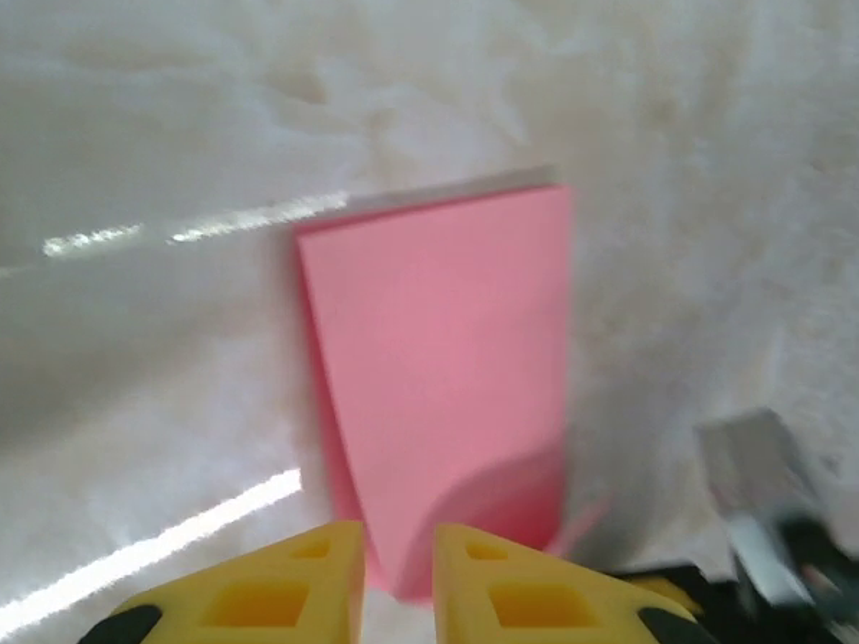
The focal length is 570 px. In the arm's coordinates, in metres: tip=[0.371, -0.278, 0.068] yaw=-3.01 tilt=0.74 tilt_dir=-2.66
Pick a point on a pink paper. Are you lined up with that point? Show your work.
Pink paper: pixel (438, 302)
Spot straight below the gripper: (254, 450)
Offset right in the picture ~ 0.056 m
Offset up in the picture ~ 0.030 m
Picture right, in the arm's axes = (cos(yaw), sin(yaw)) = (cos(-3.01), sin(-3.01)) = (-0.991, -0.131)
Picture up, in the arm's axes = (-sin(yaw), cos(yaw)) = (0.131, -0.991)
Move = offset right * picture right + offset up * picture up = 0.056 * (-0.991, -0.131) + 0.030 * (0.131, -0.991) = (-0.052, -0.037) m
New position = tip + move = (0.371, -0.278) + (-0.052, -0.037) = (0.319, -0.315) m
Length of the move = sqrt((-0.052)**2 + (-0.037)**2) = 0.064 m
Lined up (within 0.02 m)? 0.064 >= 0.02, so no
